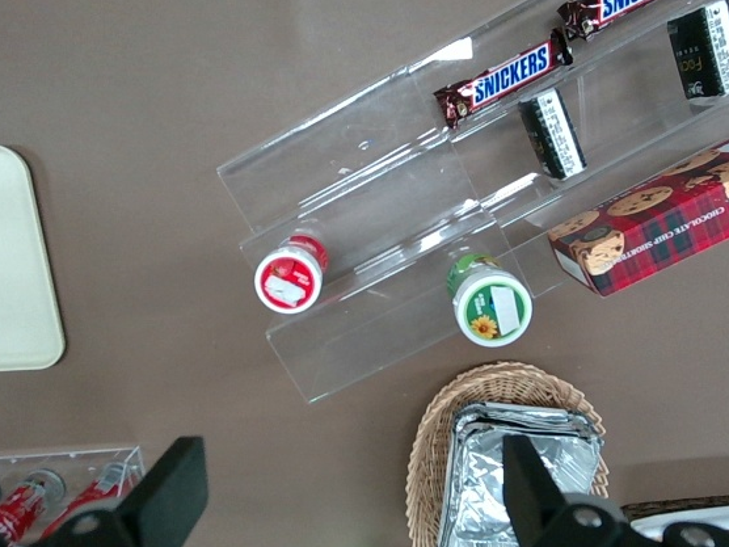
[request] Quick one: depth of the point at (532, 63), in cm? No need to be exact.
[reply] 45 centimetres
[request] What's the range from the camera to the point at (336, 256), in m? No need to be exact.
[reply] 0.58 metres
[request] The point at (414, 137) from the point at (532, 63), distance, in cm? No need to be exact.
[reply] 14 centimetres
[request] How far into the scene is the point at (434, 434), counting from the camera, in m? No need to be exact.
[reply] 0.61 metres
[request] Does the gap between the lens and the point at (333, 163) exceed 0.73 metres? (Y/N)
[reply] N
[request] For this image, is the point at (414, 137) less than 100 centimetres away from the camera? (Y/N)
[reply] Y
